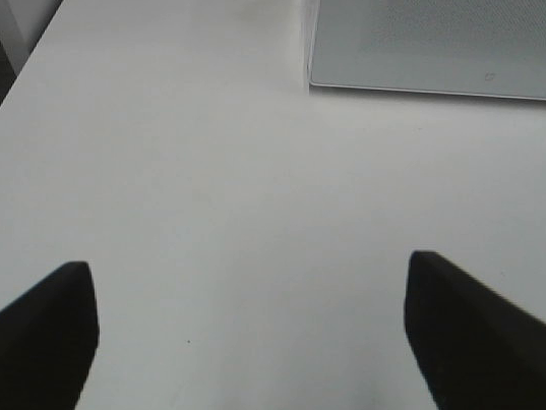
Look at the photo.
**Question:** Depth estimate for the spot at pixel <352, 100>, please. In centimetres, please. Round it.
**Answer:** 52 cm

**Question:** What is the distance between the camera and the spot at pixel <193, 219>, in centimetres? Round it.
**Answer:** 42 cm

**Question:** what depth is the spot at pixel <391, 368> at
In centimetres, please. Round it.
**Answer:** 36 cm

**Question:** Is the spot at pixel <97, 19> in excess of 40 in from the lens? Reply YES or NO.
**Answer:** NO

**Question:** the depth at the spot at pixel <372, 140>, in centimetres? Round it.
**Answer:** 49 cm

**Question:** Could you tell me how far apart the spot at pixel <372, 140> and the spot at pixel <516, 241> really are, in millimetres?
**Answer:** 151 mm

